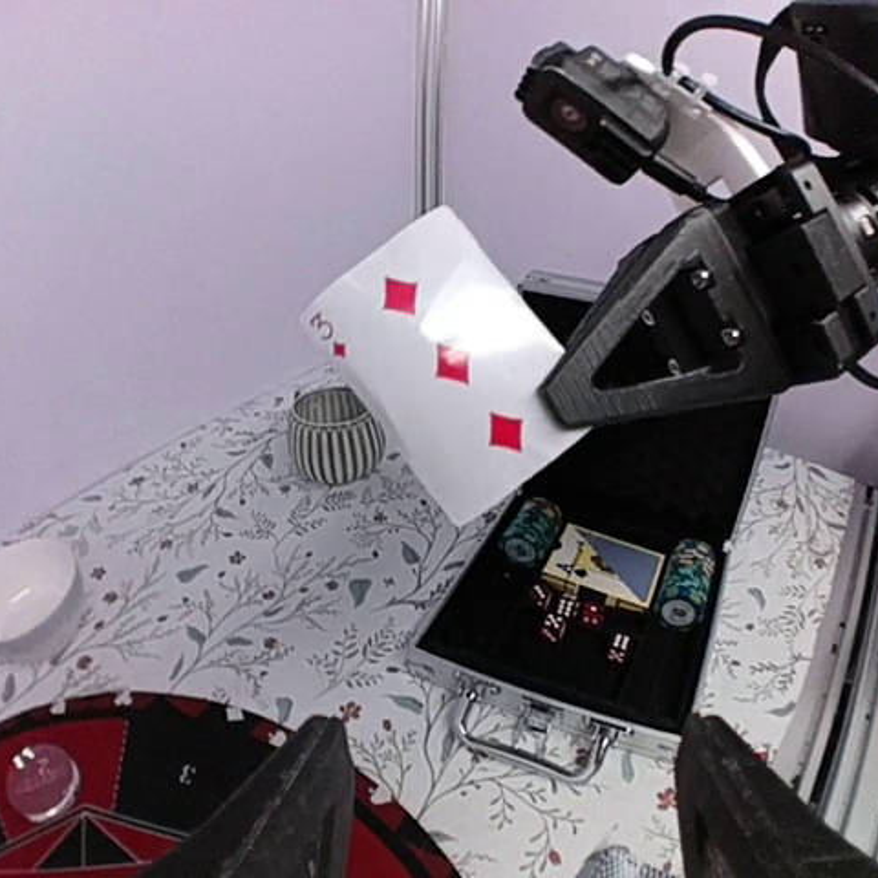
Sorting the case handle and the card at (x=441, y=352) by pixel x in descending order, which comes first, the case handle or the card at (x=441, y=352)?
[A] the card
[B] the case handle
B
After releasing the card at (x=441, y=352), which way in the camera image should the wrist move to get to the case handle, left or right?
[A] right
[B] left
A
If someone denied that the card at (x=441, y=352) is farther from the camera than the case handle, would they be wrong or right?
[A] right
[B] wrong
A
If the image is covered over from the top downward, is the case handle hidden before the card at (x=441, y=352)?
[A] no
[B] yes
A
